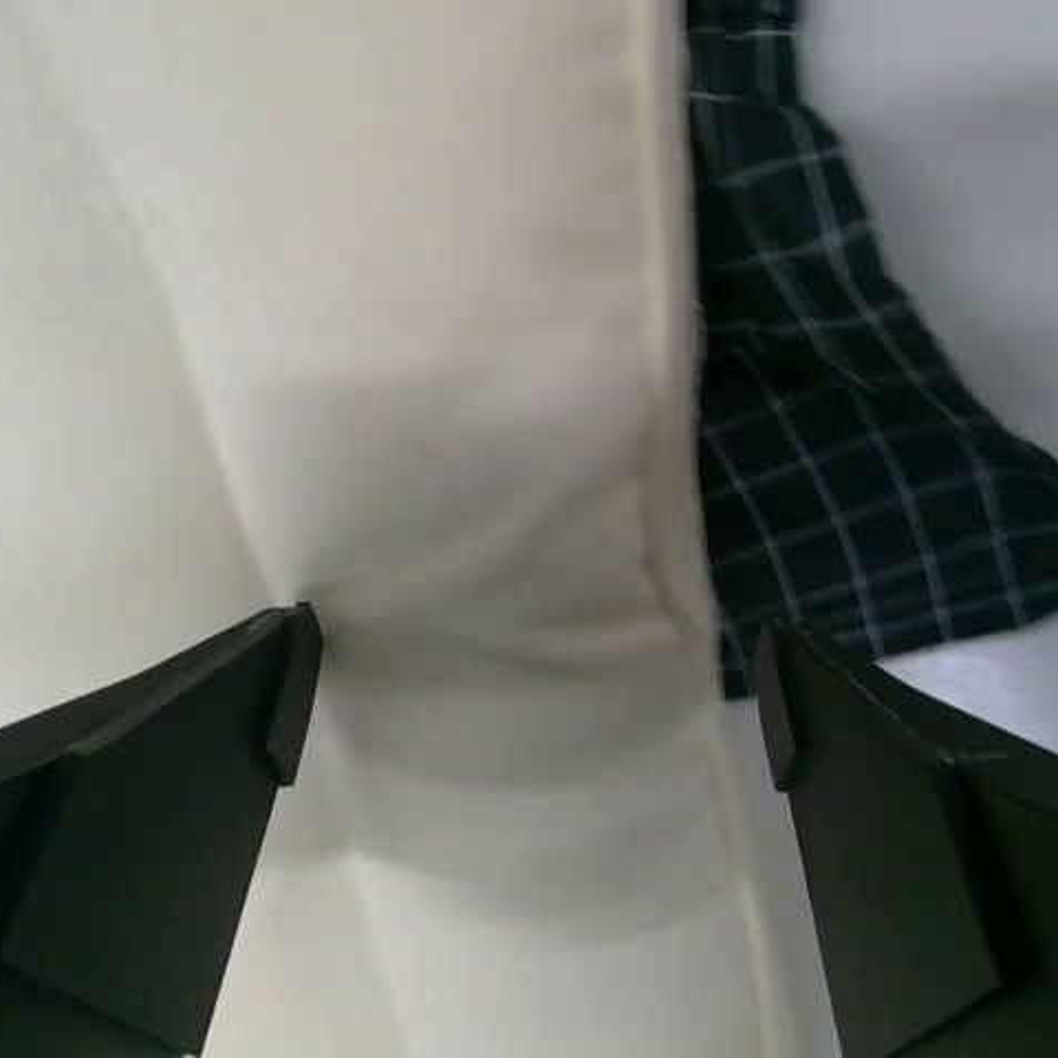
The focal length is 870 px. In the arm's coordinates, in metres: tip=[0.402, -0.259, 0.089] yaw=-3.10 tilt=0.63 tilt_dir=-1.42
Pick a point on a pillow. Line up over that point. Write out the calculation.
Pillow: pixel (265, 303)
Where the gripper would land: (539, 612)
Gap right in the picture: about -0.047 m
Gap up in the picture: about 0.055 m
Picture right, in the arm's axes = (cos(yaw), sin(yaw)) = (cos(-3.10), sin(-3.10)) = (-0.999, -0.042)
Picture up, in the arm's axes = (-sin(yaw), cos(yaw)) = (0.042, -0.999)
Move = gap right * picture right + gap up * picture up = -0.047 * (-0.999, -0.042) + 0.055 * (0.042, -0.999) = (0.049, -0.053) m
New position = tip + move = (0.402, -0.259) + (0.049, -0.053) = (0.451, -0.312) m
Distance to move = sqrt(0.049^2 + (-0.053)^2) = 0.072 m
Already lined up (within 0.02 m)? 0.072 >= 0.02, so no
